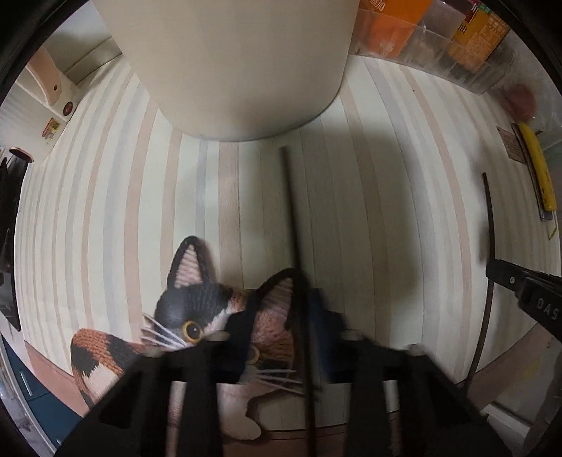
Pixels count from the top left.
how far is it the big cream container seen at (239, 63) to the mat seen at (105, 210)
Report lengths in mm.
160 millimeters
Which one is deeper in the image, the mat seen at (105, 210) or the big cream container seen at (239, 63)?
The mat
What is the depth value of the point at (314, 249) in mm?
133 millimeters
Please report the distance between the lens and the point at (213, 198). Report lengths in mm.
137 millimeters
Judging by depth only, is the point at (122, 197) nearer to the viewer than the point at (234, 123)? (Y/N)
N
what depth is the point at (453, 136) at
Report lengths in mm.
145 millimeters
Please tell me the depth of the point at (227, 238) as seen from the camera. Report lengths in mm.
134 millimeters
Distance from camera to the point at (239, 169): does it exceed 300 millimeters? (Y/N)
N
